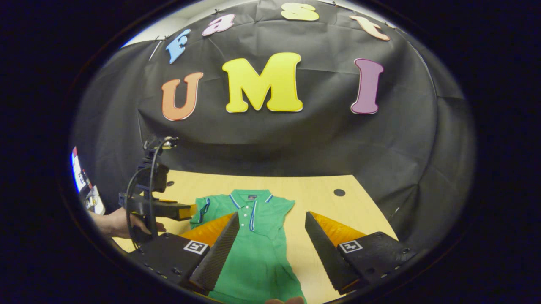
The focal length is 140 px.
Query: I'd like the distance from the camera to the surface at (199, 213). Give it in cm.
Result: 39.6 cm
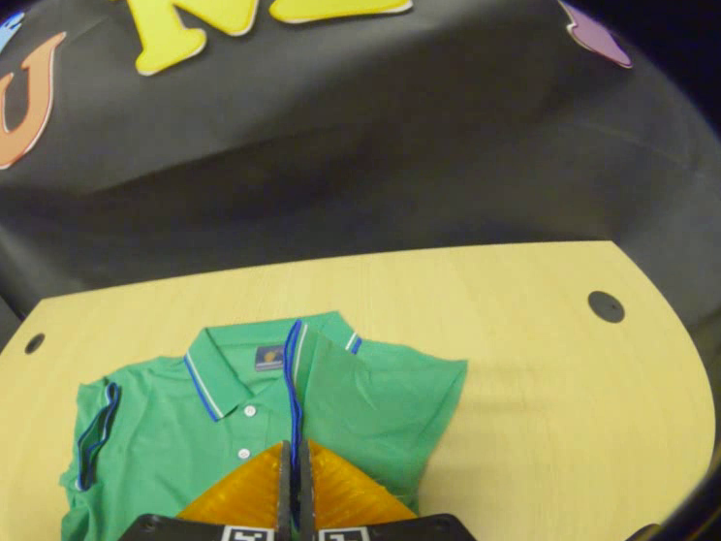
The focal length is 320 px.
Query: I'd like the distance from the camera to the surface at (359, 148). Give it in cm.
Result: 34.1 cm
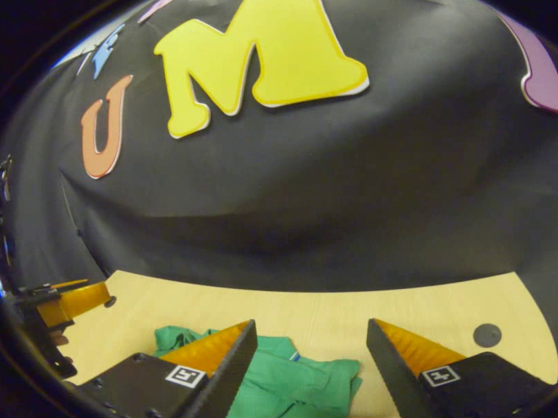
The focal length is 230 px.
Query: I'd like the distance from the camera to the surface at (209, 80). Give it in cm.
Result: 27.0 cm
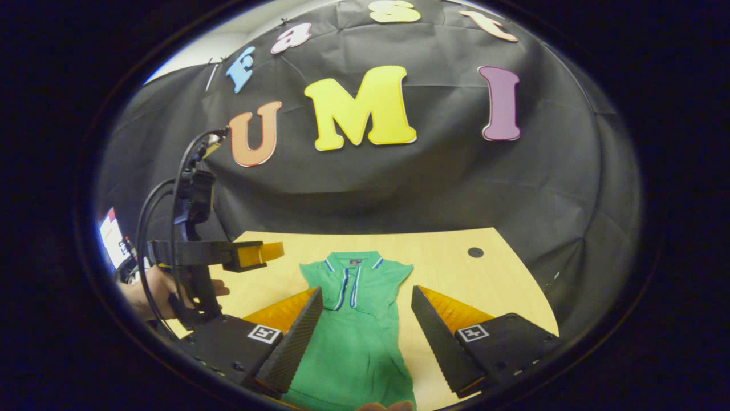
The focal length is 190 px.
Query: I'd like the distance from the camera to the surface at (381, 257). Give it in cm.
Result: 53.0 cm
